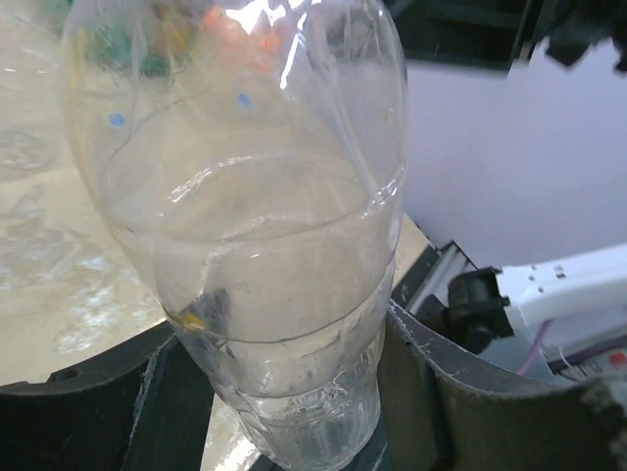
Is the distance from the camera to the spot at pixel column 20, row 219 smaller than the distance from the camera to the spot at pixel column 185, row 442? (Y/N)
N
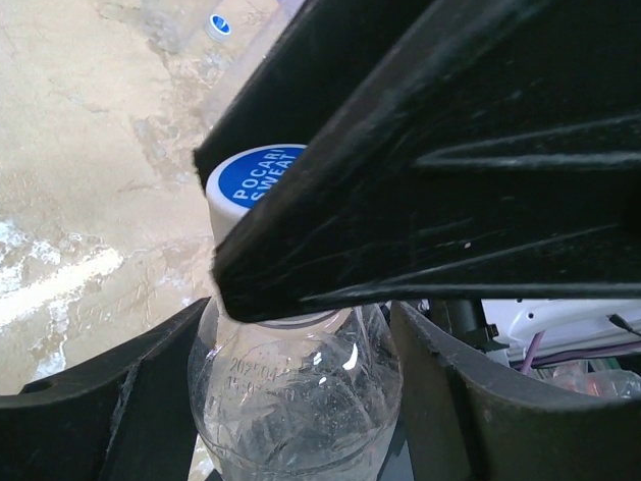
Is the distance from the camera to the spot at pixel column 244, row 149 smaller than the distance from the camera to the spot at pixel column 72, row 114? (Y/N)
Y
